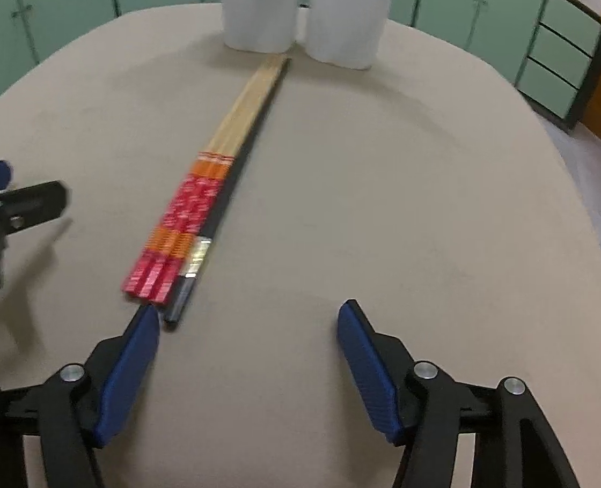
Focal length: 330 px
[request] How far is the surface at column 156, row 187 away from the black chopstick at pixel column 235, row 171? No need to be exact.
[reply] roughly 4 centimetres
[request] Estimate depth: the black chopstick at pixel column 235, row 171. No need to be exact.
[reply] It's about 16 centimetres away.
[request] Would you say the surface at column 466, row 77 sits under 14 centimetres away from the camera?
[reply] No
[request] How far back from the lens is the surface at column 152, row 369? No need to be exact.
[reply] That's 10 centimetres.
